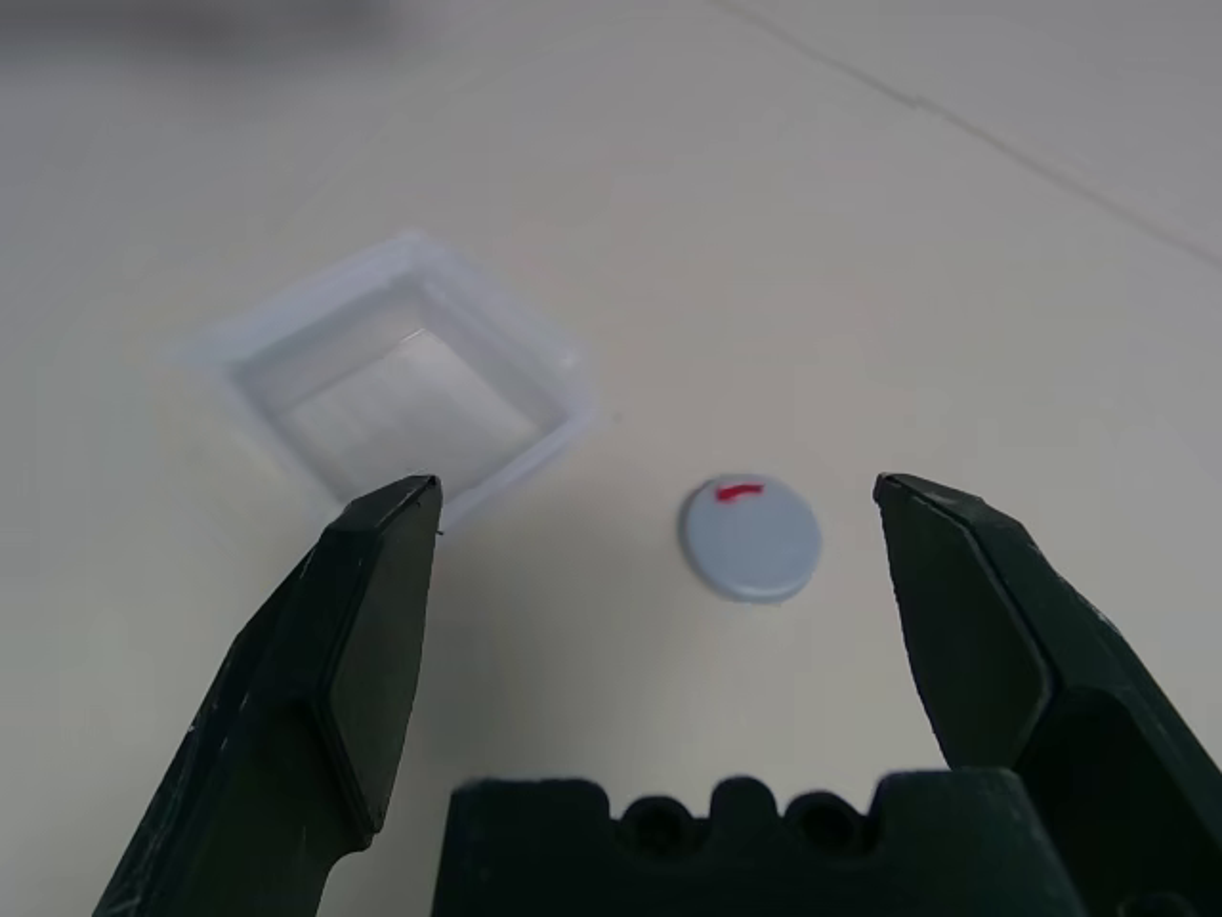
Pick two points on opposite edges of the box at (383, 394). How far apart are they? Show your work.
Physical size ≈ 10.9 cm
Opposite edges: (303, 468), (497, 289)
Apparent size = √((497 - 303)² + (468 - 289)²) = 264 px
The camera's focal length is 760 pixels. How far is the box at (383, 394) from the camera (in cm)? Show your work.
Distance from the camera = focal length × physical size / apparent size = 760 × 10.9 / 264 = 31.4 cm
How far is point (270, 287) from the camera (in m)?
0.34
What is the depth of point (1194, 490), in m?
0.30
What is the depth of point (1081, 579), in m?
0.28
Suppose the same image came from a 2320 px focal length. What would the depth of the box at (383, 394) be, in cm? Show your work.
Distance from the camera = focal length × physical size / apparent size = 2320 × 10.9 / 264 = 95.8 cm
